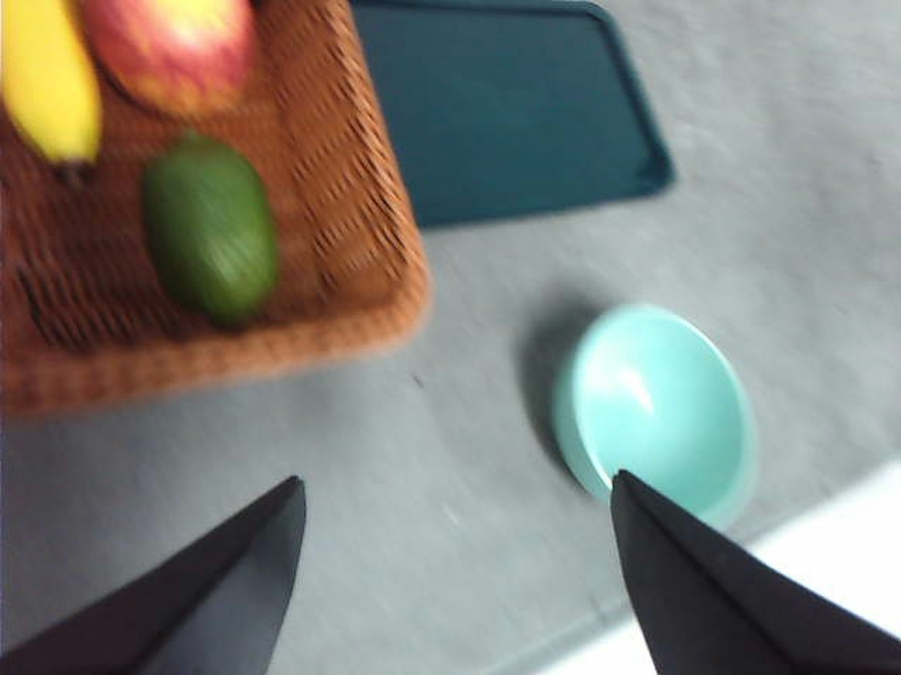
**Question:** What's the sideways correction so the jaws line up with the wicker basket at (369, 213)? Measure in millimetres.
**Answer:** The horizontal offset in the image from the tool tip to the wicker basket at (369, 213) is 46 mm to the left.

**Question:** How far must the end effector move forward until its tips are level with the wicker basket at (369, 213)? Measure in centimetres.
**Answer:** The remaining forward travel before the fingers are even with the wicker basket at (369, 213) is 21.0 cm.

